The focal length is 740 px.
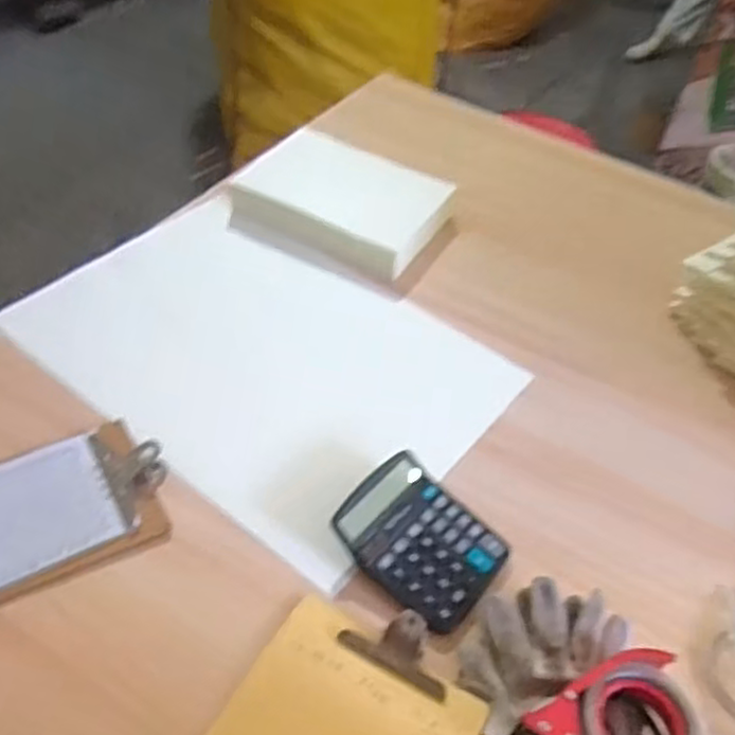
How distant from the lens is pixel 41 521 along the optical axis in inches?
26.50

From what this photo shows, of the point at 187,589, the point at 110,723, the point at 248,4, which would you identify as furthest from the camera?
the point at 248,4

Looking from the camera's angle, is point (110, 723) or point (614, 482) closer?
point (110, 723)

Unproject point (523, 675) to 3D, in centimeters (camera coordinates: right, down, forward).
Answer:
(12.7, 25.1, 60.5)

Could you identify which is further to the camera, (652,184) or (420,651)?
(652,184)

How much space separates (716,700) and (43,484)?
24.57 inches

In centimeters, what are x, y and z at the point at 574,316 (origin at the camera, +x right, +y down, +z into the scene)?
(27.2, -6.7, 97.6)

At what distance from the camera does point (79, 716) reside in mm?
573

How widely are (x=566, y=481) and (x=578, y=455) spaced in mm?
41

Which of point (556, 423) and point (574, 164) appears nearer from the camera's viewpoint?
point (556, 423)

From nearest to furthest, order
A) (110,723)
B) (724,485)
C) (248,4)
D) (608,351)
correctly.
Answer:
(110,723)
(724,485)
(608,351)
(248,4)

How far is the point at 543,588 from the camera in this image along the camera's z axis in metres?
0.638

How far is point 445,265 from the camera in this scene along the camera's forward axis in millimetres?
1007

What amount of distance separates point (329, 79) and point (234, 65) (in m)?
0.300

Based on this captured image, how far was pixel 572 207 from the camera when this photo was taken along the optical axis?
110.3 centimetres

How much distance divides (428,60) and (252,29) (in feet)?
1.921

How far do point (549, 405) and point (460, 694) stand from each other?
14.36 inches

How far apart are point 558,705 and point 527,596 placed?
11.0 cm

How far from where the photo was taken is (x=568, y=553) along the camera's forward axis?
2.399 feet

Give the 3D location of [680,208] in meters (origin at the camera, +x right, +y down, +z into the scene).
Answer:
(0.457, -0.233, 1.085)

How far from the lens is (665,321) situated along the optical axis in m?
0.968

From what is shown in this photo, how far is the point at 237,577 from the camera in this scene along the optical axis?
663 millimetres

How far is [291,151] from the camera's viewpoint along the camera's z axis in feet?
3.569
